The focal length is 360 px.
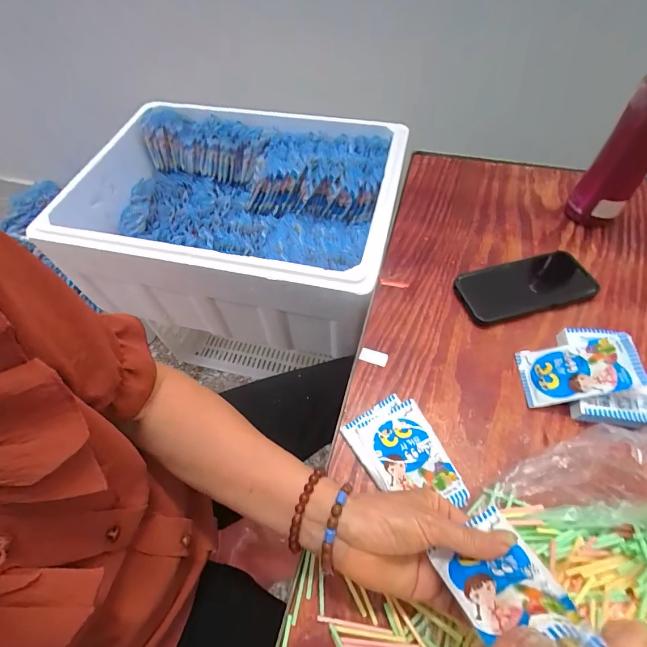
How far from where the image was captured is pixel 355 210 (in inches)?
27.66

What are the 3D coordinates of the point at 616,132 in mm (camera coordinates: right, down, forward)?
(361, -235, 449)

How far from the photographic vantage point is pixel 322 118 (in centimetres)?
71.7

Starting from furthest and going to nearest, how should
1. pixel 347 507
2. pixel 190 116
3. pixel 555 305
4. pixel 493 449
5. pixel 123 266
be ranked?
pixel 190 116, pixel 123 266, pixel 555 305, pixel 493 449, pixel 347 507

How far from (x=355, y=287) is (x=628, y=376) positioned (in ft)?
1.007

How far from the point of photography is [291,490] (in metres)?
0.279

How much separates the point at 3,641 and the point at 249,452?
163 mm

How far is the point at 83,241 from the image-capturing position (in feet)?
1.812

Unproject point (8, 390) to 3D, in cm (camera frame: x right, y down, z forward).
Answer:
(-16.4, 3.5, 18.4)

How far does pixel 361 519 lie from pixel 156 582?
0.201m

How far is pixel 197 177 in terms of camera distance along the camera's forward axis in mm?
806

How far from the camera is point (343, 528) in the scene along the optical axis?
0.259 meters

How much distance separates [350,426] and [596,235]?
0.465 m

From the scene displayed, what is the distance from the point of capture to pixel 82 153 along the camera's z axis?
75.2 centimetres

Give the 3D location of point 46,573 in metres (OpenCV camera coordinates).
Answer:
(-0.157, 0.142, 0.200)

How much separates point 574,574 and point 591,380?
0.588 ft

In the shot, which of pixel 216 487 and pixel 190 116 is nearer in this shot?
pixel 216 487

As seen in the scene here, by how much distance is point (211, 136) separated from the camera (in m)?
0.732

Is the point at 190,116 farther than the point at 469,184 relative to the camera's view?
Yes

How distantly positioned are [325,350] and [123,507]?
40.8cm

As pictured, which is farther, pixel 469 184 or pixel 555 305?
pixel 469 184

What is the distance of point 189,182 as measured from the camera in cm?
79.9

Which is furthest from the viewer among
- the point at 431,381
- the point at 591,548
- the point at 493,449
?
the point at 431,381
